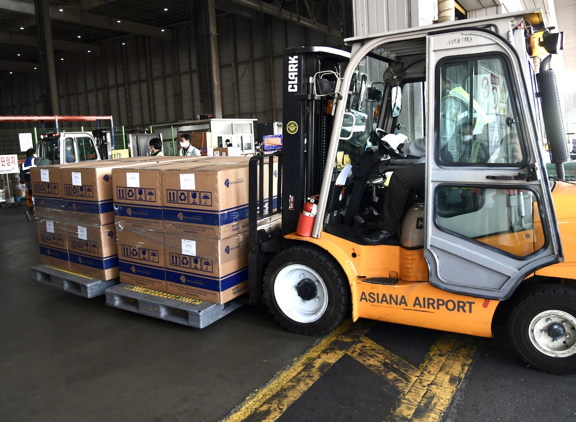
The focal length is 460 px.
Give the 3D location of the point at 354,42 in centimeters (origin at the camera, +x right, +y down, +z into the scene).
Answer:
(48, -122, 335)

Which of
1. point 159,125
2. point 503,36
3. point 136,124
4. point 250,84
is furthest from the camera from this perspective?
point 136,124

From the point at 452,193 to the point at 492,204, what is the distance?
0.86ft

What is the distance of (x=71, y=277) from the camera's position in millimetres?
4844

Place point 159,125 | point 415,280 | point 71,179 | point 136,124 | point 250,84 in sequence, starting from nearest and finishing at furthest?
point 415,280, point 71,179, point 159,125, point 250,84, point 136,124

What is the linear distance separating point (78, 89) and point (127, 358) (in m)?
36.6

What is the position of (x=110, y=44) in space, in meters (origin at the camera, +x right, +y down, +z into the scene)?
(-12.26, -11.45, 32.11)

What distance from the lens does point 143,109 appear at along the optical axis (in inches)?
1230

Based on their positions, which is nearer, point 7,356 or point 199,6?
point 7,356

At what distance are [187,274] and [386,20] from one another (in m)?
4.74

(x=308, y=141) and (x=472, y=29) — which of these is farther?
(x=308, y=141)

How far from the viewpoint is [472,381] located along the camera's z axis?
3.08 metres

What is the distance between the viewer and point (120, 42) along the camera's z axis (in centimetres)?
3136

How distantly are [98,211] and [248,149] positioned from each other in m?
13.5

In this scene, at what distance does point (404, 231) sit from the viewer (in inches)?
136

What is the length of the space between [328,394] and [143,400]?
121 centimetres

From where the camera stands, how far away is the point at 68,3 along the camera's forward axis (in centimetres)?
2394

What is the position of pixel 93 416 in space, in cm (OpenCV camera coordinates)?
(-121, 127, 287)

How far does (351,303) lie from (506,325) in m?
1.21

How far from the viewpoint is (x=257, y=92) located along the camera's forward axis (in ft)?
85.9

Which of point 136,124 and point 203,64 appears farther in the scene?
point 136,124

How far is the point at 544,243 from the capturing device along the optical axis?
294cm

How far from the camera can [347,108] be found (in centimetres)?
363
